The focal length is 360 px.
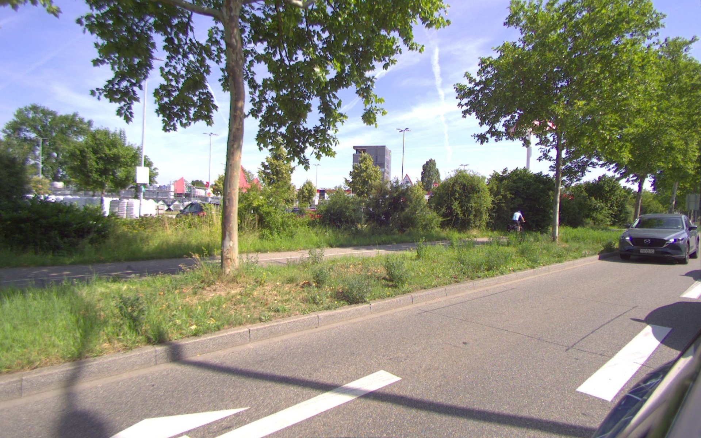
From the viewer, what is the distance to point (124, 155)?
97.6ft

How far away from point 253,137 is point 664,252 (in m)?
13.7

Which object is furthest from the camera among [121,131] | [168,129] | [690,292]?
[121,131]

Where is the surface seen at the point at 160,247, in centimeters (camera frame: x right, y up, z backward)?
(-587, -99, -1149)

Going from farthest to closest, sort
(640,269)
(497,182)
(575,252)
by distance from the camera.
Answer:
(497,182) → (575,252) → (640,269)

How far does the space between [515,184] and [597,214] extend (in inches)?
902

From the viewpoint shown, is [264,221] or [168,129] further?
[264,221]

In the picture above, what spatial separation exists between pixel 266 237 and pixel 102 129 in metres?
23.3

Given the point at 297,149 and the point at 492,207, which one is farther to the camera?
the point at 492,207

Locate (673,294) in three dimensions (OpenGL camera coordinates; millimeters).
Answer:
(6286, -1479, -6961)

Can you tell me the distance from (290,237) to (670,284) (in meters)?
11.7

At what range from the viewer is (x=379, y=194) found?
20040 mm

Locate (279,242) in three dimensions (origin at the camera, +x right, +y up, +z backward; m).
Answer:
(-2.55, -1.02, -14.02)

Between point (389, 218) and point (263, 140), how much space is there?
1109 centimetres

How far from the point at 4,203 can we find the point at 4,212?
0.26 meters

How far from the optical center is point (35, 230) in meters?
9.94

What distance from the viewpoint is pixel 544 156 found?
1705 centimetres

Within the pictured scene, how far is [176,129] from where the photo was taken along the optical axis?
9.06m

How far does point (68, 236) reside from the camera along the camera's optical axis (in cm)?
1069

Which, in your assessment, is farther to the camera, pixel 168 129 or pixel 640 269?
pixel 640 269

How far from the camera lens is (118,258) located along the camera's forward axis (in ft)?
33.5

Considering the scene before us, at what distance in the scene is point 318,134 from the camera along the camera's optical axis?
8.32 metres

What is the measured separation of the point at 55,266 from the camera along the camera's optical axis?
9041 mm
